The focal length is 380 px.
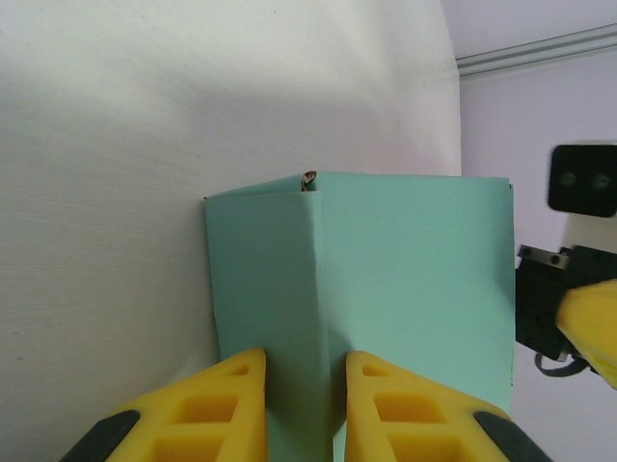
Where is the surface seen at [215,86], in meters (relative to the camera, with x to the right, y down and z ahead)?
(-0.028, -0.045, 0.117)

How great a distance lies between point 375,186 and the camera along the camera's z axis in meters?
0.107

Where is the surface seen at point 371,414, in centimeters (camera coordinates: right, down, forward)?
(1.1, 3.1, 6.3)

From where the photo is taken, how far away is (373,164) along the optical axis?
258 mm

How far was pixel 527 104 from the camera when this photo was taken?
2.430 feet

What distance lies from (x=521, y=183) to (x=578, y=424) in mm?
445

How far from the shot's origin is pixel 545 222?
708 millimetres

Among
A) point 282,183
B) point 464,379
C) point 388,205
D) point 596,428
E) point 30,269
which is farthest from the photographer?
point 596,428

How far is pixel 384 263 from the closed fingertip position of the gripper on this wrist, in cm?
3.7

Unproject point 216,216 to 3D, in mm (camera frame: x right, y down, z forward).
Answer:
(-25, -4, 106)

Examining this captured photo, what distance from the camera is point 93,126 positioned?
0.081 m

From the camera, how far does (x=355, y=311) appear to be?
3.85 inches

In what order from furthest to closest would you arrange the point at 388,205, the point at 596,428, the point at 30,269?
the point at 596,428 → the point at 388,205 → the point at 30,269

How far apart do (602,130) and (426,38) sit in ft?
1.475

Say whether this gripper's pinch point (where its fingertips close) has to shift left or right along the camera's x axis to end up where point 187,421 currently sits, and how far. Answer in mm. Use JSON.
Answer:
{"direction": "left", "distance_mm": 24}

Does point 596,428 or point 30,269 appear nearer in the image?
point 30,269

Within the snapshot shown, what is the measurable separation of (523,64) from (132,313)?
889 millimetres

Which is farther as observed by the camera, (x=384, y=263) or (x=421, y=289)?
(x=421, y=289)

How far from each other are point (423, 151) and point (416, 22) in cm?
14.2

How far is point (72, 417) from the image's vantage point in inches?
2.97

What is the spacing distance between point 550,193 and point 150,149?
24.2 cm

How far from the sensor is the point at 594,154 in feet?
0.705

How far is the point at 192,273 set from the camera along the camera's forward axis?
0.348 ft

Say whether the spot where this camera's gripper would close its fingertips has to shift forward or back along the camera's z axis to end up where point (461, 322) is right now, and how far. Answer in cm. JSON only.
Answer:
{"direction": "forward", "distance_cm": 6.7}

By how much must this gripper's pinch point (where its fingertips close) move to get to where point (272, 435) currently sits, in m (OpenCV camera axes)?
(-0.010, 0.018, 0.003)

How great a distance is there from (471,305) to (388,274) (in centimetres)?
7.8
